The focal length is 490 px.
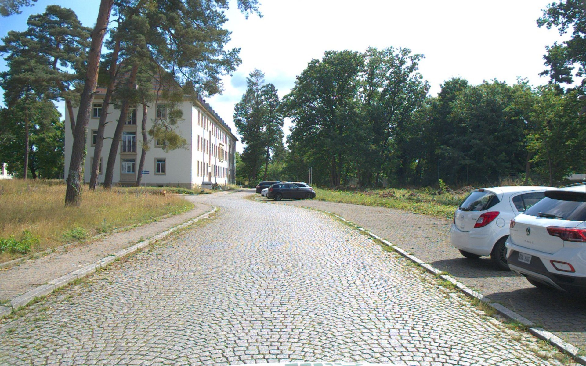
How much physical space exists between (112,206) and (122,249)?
382 inches

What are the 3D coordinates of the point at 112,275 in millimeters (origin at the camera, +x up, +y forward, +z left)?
(-1573, 8517, 3199)

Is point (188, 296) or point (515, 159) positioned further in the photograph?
point (515, 159)

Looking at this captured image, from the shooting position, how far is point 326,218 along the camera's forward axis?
72.8ft

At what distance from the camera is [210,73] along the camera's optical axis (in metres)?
35.2

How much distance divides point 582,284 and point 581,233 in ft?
1.93

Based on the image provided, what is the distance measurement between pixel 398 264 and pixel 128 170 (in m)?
61.3

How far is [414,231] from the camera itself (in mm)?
16346

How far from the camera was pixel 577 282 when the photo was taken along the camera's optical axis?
6.04 m

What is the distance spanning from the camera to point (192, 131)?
220 ft

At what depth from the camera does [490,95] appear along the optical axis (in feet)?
241

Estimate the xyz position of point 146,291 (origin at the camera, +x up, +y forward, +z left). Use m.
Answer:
(-1.54, 7.12, 2.18)

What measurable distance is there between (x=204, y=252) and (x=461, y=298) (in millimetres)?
5919

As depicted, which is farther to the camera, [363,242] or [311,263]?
[363,242]

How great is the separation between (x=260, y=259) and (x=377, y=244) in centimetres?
440

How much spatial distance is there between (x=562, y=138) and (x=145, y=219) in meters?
54.7

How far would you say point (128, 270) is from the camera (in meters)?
8.91

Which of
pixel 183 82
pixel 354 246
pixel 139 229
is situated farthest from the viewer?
pixel 183 82

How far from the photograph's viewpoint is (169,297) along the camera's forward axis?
6751 millimetres

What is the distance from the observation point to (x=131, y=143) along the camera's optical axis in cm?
6593

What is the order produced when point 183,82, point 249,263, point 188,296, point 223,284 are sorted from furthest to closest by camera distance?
point 183,82
point 249,263
point 223,284
point 188,296

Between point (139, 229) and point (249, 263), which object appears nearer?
point (249, 263)

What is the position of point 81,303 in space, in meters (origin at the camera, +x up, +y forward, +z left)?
(-1.55, 6.51, 2.85)
